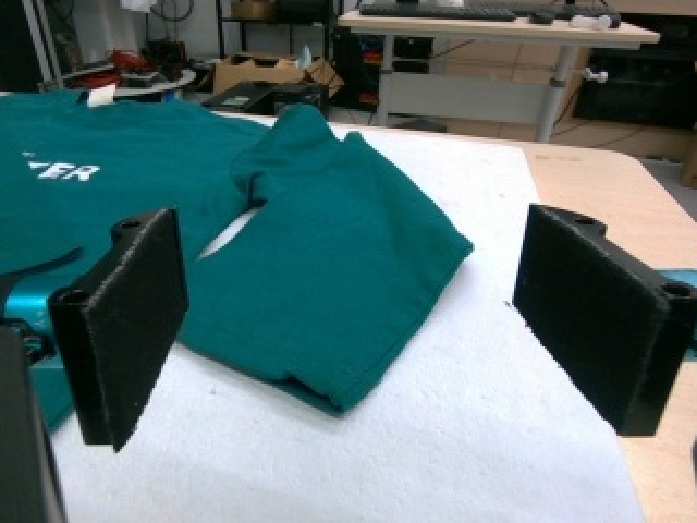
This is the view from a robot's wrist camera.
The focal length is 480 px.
Q1. Is point [284, 140] in excess of 20 centimeters from the lens?
(A) No
(B) Yes
A1. (B) Yes

Q2. Okay, point [362, 325] versus point [689, 25]: which one's closer to the camera?
(A) point [362, 325]
(B) point [689, 25]
A2. (A) point [362, 325]

Q3. Checking: how far is point [417, 301] from my camera right now?
(A) 94.9 centimeters
(B) 21.3 centimeters
(C) 45.0 centimeters
(D) 200.3 centimeters
A3. (B) 21.3 centimeters

Q4. How far is it from point [336, 229] over to point [493, 412]?
(A) 13.4 centimeters
(B) 6.3 centimeters
A4. (A) 13.4 centimeters

Q5. Camera-to-point [493, 412] range?
(A) 16.7 centimeters
(B) 5.5 centimeters
(C) 9.6 centimeters
A5. (A) 16.7 centimeters

Q6. Point [336, 229] or point [689, 27], farther from camera?
(A) point [689, 27]
(B) point [336, 229]
A6. (A) point [689, 27]

Q7. Estimate the true distance between point [417, 301] and point [362, 325]. Report lengths in centimetres.
A7. 2.9 centimeters.

Q8. Distance of point [689, 25] relative to point [689, 27], in centimetres?
A8. 0.9 centimeters.

